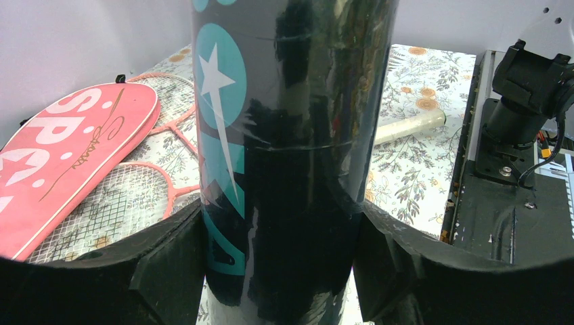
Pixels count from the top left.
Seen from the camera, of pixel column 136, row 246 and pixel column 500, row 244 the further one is pixel column 500, row 244.
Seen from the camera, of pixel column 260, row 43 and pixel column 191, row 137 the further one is pixel column 191, row 137.
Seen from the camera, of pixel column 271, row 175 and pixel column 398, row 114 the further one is pixel column 398, row 114.
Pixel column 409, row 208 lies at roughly 381 mm from the camera.
